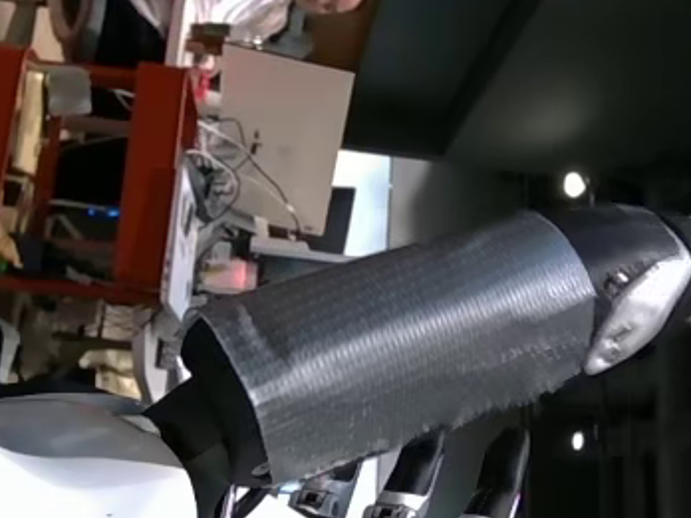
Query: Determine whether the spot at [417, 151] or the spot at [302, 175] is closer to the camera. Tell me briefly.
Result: The spot at [302, 175] is in front.
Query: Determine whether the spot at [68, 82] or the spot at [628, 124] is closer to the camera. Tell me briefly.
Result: The spot at [68, 82] is in front.
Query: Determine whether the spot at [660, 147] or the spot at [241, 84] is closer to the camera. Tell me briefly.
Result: The spot at [241, 84] is in front.
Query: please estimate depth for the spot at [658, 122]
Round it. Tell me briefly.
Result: 4.9 m, roughly.
